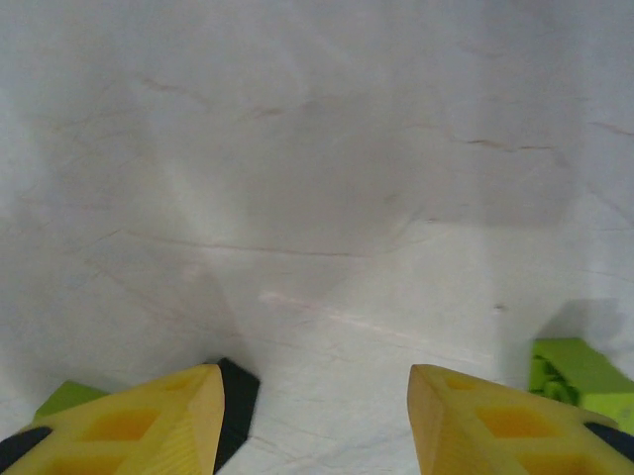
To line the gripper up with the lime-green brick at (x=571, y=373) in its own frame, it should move 9 centimeters right and 3 centimeters down.
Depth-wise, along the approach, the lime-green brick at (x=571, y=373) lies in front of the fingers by 3 centimeters.
